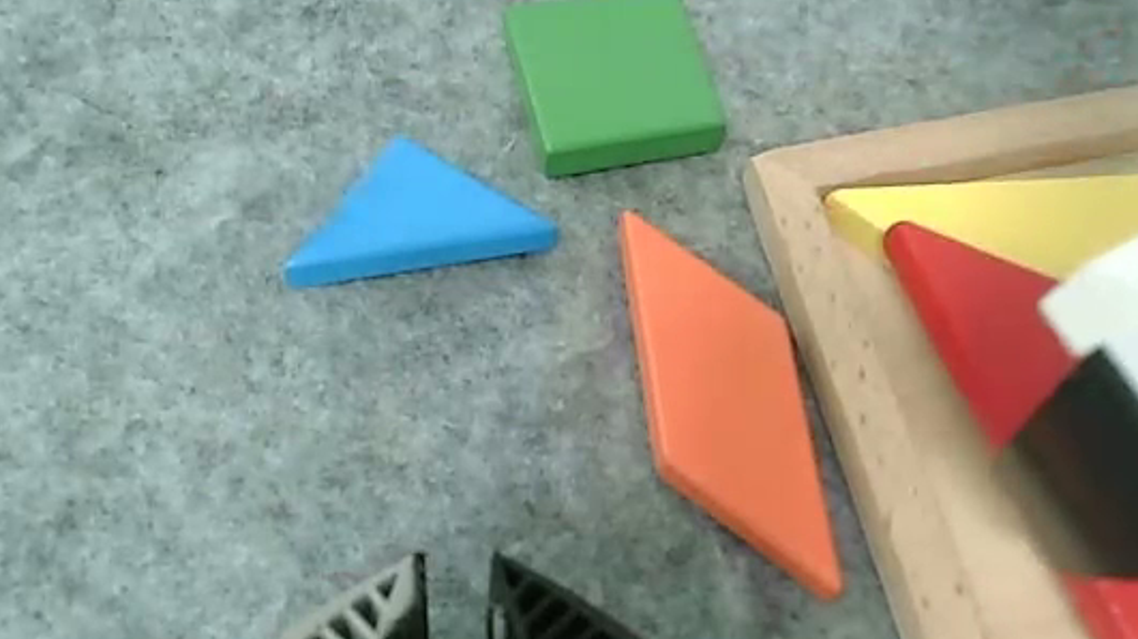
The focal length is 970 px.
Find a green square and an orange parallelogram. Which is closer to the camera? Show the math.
Green square: at (611, 76), depth ≈ 17.5 cm
Orange parallelogram: at (723, 397), depth ≈ 15.4 cm
Comparison: 15.4 < 17.5
Closer to the camera: orange parallelogram
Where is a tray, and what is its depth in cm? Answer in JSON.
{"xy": [862, 410], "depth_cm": 15.4}
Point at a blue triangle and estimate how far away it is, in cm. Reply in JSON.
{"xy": [414, 217], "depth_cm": 16.4}
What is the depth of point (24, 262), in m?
0.17
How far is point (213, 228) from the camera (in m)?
0.17
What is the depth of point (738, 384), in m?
0.16
